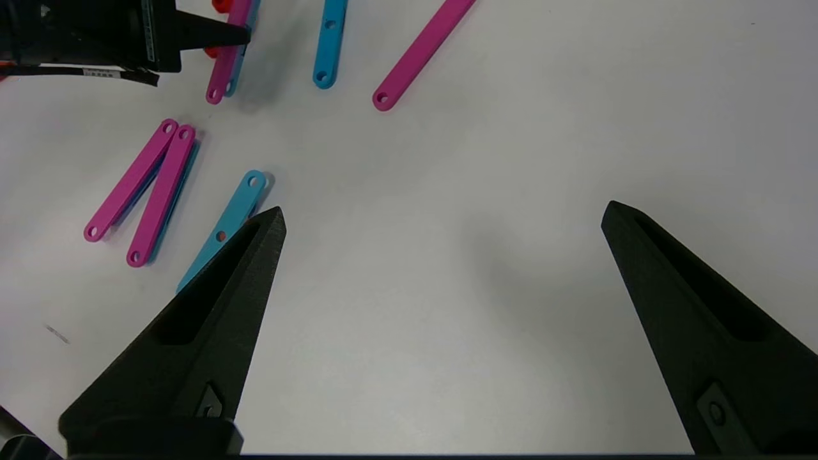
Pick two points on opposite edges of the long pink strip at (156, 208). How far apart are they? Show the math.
True size ≈ 12.8 cm
Opposite edges: (134, 266), (189, 125)
Size in pixels = sqrt((189 - 134)^2 + (266 - 125)^2) = 151 px
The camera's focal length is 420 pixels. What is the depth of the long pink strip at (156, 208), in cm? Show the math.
Distance from the camera = focal length * true size / size in pixels = 420 * 12.8 / 151 = 35.6 cm
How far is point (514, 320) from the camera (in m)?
0.270
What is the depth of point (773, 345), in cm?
7.3
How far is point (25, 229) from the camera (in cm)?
39.8
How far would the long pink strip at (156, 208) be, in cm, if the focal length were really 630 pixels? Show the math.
Distance from the camera = focal length * true size / size in pixels = 630 * 12.8 / 151 = 53.4 cm
